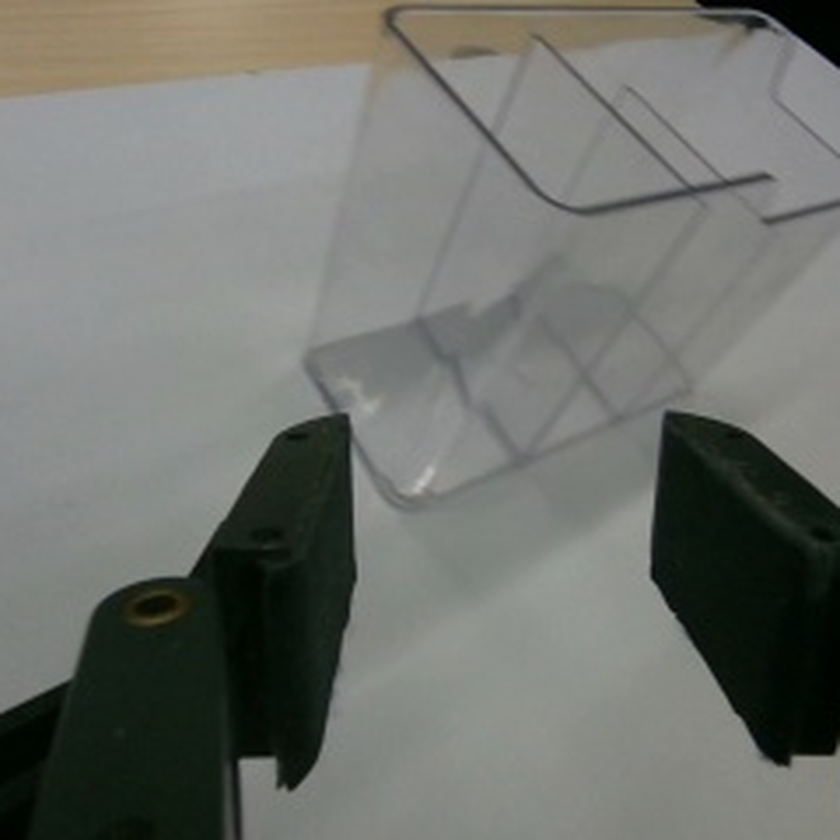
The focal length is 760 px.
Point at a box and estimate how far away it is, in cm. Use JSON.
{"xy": [579, 246], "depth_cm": 13.1}
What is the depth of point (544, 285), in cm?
13.7
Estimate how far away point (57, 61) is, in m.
0.300
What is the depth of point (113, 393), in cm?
19.6
